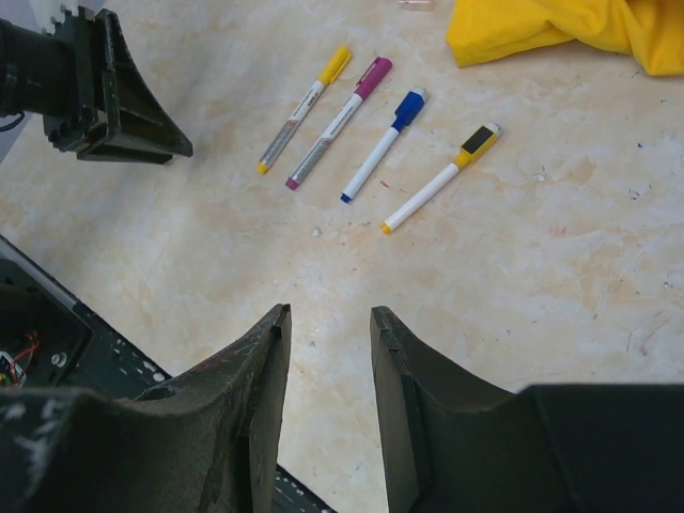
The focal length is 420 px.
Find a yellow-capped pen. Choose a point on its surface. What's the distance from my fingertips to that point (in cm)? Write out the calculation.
Where the fingertips would meet: pixel (331, 317), depth ~ 14.9 cm
Yellow-capped pen: pixel (340, 59), depth ~ 38.1 cm
Ahead = object depth - fingertip depth = 38.1 - 14.9 = 23.2 cm
Right of the fingertips ~ 0.2 cm
Down from the fingertips ~ -20.4 cm
Distance = sqrt(ahead**2 + right**2 + down**2) = sqrt(23.2**2 + 0.2**2 + (-20.4)**2) = 30.9 cm
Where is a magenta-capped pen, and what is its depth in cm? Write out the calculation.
Position in the image: (381, 66)
Edges: (287, 187), (387, 58)
Span in pixels = sqrt((387 - 287)**2 + (187 - 58)**2) = 163 px
Real span ~ 14.0 cm
Depth = focal length * real span / span in pixels = 420 * 14.0 / 163 = 36.1 cm
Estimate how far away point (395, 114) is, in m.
0.350
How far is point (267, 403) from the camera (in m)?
0.100
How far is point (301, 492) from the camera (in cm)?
28.5
